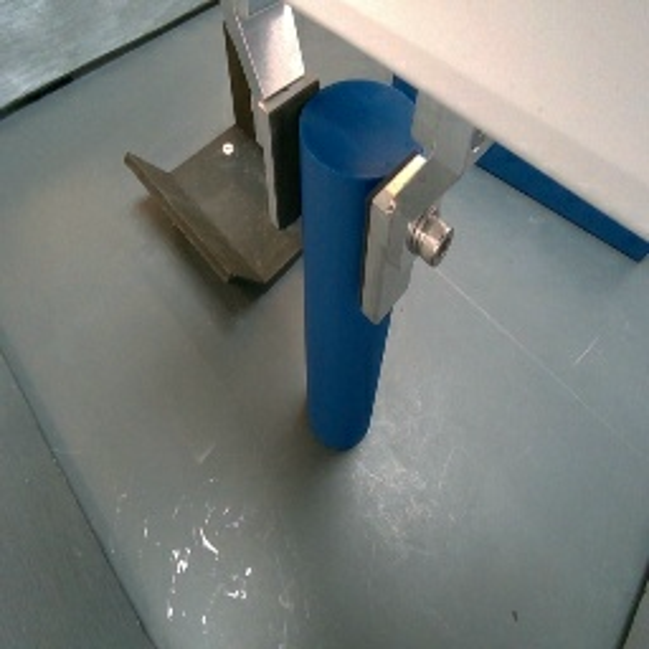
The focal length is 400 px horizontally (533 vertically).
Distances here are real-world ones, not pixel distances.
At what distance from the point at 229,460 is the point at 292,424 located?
0.04 m

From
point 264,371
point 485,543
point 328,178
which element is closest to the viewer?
point 328,178

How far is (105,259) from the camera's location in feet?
0.96

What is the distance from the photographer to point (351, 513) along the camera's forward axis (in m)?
0.22

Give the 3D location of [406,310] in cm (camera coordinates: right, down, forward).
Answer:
(6.3, -0.7, 28.0)

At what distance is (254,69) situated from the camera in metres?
0.12

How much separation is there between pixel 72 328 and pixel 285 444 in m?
0.16

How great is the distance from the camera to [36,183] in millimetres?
322

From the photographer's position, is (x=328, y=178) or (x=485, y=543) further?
(x=485, y=543)

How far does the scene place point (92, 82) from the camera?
0.38 metres

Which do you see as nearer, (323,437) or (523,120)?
(523,120)

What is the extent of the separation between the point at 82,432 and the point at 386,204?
8.63 inches

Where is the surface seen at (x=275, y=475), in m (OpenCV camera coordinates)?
(-0.024, 0.066, 0.230)

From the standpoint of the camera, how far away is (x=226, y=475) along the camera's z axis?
0.23 m

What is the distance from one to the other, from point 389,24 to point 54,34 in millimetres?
423

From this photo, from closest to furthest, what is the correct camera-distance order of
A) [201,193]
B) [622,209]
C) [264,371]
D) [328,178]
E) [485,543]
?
[622,209] → [328,178] → [485,543] → [264,371] → [201,193]

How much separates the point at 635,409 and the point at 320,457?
204mm

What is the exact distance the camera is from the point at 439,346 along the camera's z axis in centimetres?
26.9

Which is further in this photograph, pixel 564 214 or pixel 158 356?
pixel 564 214

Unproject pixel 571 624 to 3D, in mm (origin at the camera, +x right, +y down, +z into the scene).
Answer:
(131, 116, 202)

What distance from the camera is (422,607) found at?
204 mm

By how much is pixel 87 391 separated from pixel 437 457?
0.22m

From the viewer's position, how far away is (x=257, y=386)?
253 mm
